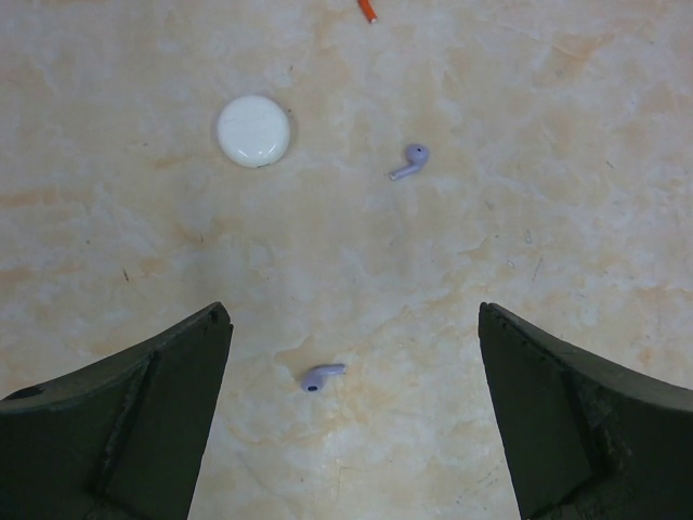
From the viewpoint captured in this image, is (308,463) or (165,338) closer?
(165,338)

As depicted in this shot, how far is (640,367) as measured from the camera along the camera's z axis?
321 millimetres

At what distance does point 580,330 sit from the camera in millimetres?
318

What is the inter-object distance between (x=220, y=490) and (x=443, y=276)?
214mm

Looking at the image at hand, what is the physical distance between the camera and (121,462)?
3.17 inches

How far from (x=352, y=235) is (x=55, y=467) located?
0.824 feet

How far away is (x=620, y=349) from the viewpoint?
12.62 inches

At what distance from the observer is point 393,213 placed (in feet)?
1.015

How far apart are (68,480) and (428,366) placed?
0.261m

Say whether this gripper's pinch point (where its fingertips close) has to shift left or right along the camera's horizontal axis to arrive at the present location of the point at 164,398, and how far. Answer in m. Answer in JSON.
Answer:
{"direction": "left", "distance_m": 0.045}

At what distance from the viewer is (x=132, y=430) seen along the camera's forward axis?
84mm

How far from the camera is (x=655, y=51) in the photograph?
34.1 centimetres

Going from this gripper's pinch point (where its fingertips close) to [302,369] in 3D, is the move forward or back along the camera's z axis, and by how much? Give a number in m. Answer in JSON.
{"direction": "forward", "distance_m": 0.146}

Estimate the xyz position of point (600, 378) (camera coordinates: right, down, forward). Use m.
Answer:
(0.050, 0.024, 0.084)

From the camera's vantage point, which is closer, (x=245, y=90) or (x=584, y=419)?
(x=584, y=419)

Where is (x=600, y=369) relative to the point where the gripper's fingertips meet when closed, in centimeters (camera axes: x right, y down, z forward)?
(5.2, 0.4, -6.0)

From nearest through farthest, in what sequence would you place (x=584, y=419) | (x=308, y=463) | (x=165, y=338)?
(x=584, y=419) → (x=165, y=338) → (x=308, y=463)

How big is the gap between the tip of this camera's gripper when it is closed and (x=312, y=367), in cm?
15.9

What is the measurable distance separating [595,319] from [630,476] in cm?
28.8

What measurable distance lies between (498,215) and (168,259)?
241 millimetres

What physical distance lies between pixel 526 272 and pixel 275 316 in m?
0.188

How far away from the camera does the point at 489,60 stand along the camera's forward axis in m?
0.325

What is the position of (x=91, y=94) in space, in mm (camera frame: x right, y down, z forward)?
(-182, -116, 293)

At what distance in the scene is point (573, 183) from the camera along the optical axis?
326mm

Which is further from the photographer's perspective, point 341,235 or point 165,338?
point 341,235

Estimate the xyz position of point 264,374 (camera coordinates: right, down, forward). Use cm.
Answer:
(-6.0, 7.9, 29.2)

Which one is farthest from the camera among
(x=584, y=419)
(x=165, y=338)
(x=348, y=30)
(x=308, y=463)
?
(x=348, y=30)
